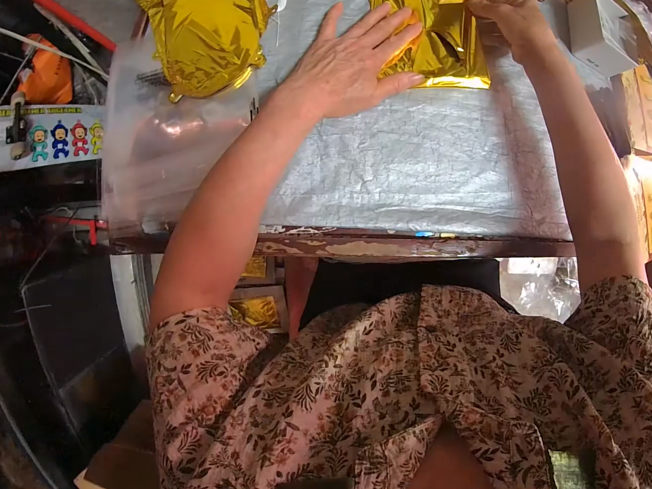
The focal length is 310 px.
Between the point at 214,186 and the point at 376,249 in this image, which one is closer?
the point at 214,186

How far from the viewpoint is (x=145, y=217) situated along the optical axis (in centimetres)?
31.8

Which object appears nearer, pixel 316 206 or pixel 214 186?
pixel 214 186

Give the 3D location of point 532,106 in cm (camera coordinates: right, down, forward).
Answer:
(26.2, -18.2, 30.1)

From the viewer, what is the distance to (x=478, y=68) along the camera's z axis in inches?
11.21

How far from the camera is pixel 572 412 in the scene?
5.67 inches

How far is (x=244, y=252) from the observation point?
11.32 inches

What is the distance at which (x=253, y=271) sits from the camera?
829mm

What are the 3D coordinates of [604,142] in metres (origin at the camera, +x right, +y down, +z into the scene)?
(0.268, -0.103, 0.193)

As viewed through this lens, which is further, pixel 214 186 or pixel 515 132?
pixel 515 132

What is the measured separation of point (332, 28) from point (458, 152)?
20.9cm

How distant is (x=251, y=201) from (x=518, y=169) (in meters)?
0.311

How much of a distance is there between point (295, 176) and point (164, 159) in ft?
0.542

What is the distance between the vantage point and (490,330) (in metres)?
0.258

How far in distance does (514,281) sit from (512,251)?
0.882 metres

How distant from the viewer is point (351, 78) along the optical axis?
27.4 centimetres

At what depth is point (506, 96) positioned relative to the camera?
11.90 inches

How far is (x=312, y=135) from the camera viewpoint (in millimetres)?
318

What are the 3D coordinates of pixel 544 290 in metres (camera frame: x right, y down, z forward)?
(0.908, 0.199, 1.037)

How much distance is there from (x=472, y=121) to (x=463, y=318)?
0.754 feet

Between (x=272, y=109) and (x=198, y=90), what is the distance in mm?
123
